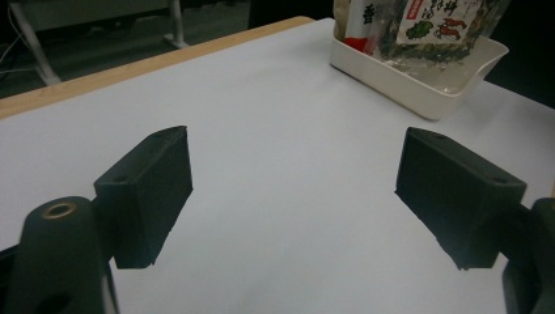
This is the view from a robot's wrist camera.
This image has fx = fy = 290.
Question: In this image, which is closer: pixel (271, 97) or pixel (20, 25)? Answer in JSON.
Answer: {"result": "pixel (271, 97)"}

Question: From where the camera stands, is pixel (266, 156) or pixel (193, 63) closer? Answer in JSON.
Answer: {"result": "pixel (266, 156)"}

Question: Can you tell how far pixel (278, 177) is from the camera? [cm] Answer in JSON.
Answer: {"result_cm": 30.5}

Question: For this image, determine the depth of pixel (533, 183). [cm] Answer in JSON.
Answer: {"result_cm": 35.1}

